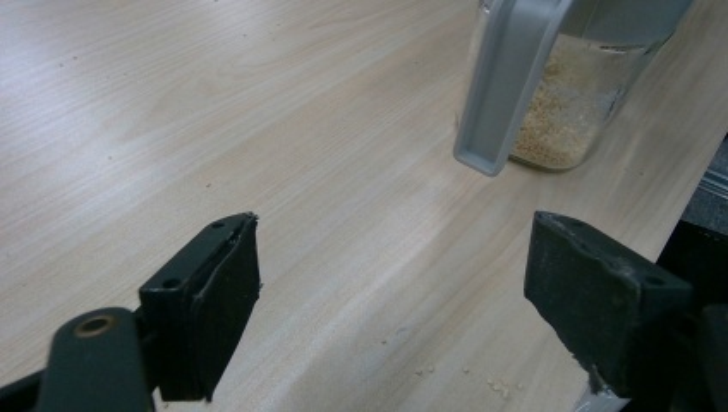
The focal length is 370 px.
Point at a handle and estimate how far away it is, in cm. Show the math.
Pixel: (524, 21)
Edge pixels: (476, 65), (535, 89)
Size in pixels = √((535 − 476)² + (89 − 65)²) = 64 px
Real size ≈ 2.2 cm
Depth = focal length × real size ÷ size in pixels = 370 × 2.2 ÷ 64 = 12.7 cm
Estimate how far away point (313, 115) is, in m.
0.220
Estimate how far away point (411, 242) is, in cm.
16.5
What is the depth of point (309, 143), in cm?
20.5
